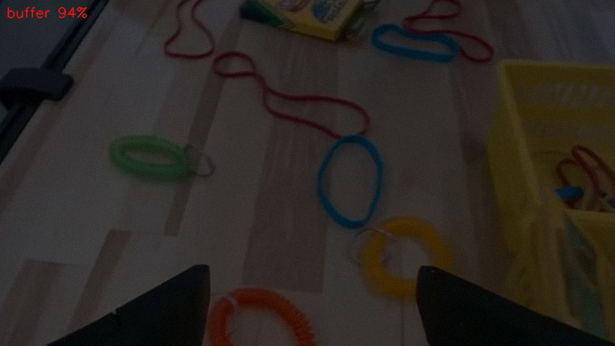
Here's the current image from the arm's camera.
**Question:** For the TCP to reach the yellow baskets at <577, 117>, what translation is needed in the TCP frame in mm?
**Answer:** Right by 179 millimeters, then up by 27 millimeters, then forward by 155 millimeters

